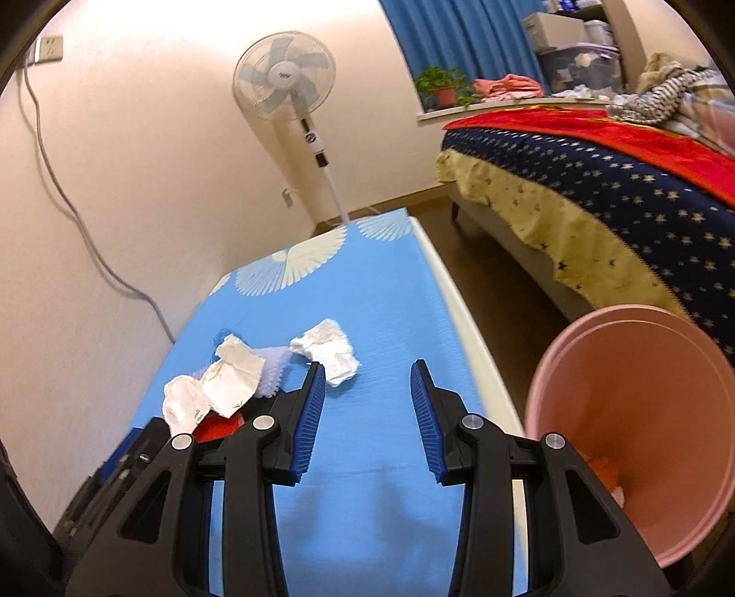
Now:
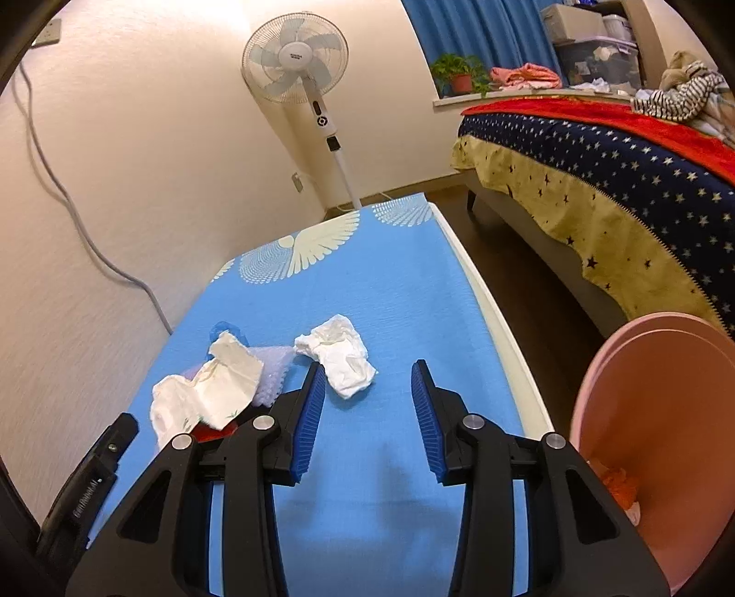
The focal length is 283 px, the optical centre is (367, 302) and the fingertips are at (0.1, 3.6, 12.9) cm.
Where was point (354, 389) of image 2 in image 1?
[341, 378]
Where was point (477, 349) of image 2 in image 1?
[444, 342]
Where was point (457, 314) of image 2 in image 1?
[428, 314]
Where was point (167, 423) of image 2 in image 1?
[179, 416]
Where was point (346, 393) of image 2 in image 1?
[334, 382]
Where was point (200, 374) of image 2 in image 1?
[207, 374]
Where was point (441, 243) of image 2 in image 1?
[418, 255]
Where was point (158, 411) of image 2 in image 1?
[170, 407]
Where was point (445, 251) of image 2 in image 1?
[421, 263]
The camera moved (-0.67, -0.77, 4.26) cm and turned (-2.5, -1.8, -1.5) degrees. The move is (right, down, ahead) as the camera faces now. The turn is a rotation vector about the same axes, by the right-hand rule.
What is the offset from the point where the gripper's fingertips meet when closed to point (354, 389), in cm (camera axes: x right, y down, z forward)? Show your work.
Match in image 1: (341, 378)
Lens distortion: small
Corrected for the turn = (341, 378) rotated by (2.5, 1.8, 1.5) degrees = (348, 364)
Shift in y = 364 - 389 = -25 px
Pixels from centre = 364 - 302 = 62 px
Depth = (focal length * move down - pixels from centre * move ahead) / shift = (283 * (-0.77) - 62 * 4.26) / (-25) = (-217.91 - 264.12) / (-25) = -482.03 / (-25) = 19.3 cm
Right of the camera ≈ -0.9 cm
Down from the camera ≈ 6.2 cm
From the fingertips = (right, down, depth) - fingertips = (-0.9, 6.2, 19.3) - (0.1, 3.6, 12.9) = (-1.0, 2.6, 6.4) cm
Is that point where the fingertips would close? no
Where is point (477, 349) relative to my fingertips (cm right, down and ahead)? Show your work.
Match in image 1: (444, 342)
Lens distortion: too large to triangulate
Depth ≈ 19.6 cm
Right of the camera ≈ 8.1 cm
Down from the camera ≈ 3.5 cm
From the fingertips = (right, down, depth) - fingertips = (8.1, 3.5, 19.6) - (0.1, 3.6, 12.9) = (8.0, -0.1, 6.7) cm
Is that point where the fingertips would close? no
